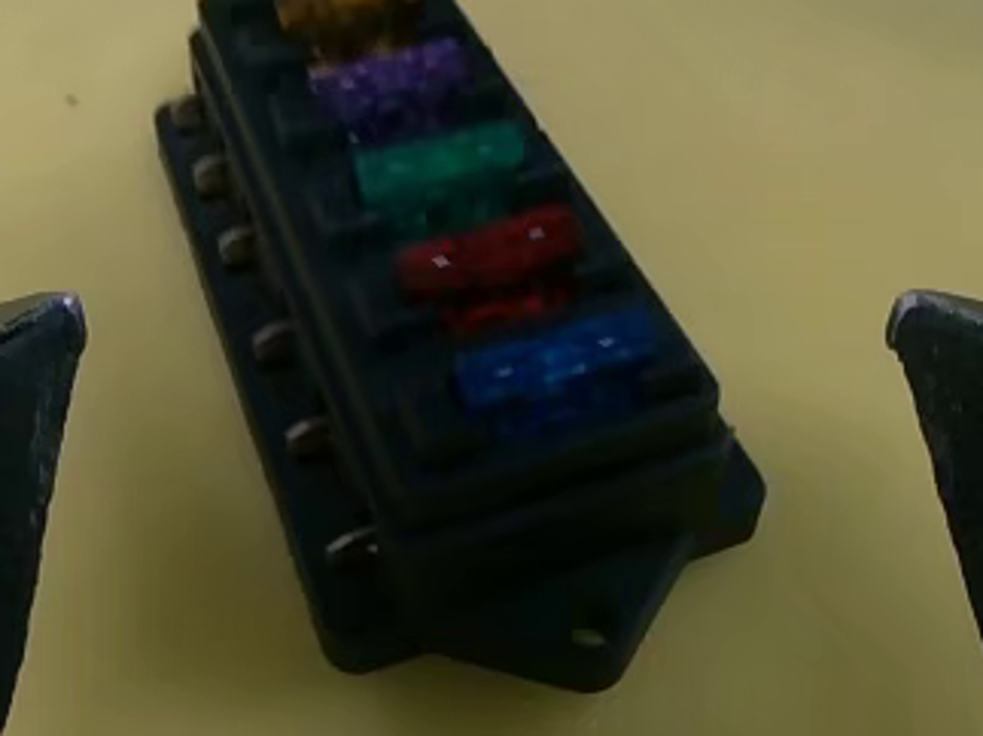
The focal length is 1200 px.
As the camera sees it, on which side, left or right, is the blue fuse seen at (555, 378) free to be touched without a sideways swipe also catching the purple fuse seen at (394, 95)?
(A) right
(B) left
A
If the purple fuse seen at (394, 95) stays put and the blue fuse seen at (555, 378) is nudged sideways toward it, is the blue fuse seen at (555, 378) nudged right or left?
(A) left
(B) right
A
